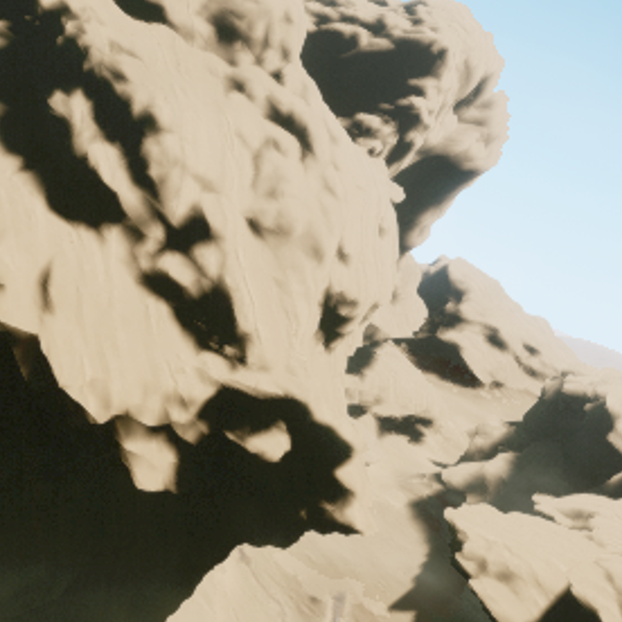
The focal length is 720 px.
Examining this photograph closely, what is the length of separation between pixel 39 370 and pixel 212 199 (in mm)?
11944

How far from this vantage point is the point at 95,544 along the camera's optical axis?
33.9 metres

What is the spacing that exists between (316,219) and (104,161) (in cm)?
1088

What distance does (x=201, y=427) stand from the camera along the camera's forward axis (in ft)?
110

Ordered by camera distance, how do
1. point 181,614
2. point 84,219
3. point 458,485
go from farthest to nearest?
point 458,485 → point 181,614 → point 84,219

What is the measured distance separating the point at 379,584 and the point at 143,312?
37.8m

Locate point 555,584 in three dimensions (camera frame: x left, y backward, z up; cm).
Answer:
(-1391, -3925, -1551)

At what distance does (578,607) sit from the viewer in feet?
125

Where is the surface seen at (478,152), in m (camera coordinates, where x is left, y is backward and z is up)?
(-17.31, -71.24, 16.30)

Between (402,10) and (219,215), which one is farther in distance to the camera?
(402,10)

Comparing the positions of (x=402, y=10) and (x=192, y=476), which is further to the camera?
(x=402, y=10)

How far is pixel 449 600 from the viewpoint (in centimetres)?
6092

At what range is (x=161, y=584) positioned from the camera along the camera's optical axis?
3453 cm

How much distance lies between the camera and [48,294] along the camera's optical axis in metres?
33.0

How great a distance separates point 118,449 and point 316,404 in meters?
8.47

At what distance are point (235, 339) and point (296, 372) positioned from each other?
3270 millimetres

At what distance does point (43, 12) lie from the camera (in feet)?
136

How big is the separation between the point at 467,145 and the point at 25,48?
41.4m

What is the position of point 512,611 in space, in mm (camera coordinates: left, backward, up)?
(-10944, -37739, -16136)

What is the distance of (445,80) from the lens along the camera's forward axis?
205 feet

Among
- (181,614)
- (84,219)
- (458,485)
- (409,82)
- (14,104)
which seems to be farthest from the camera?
(458,485)

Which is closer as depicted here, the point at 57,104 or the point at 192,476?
the point at 192,476

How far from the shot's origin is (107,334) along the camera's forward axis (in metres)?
33.5
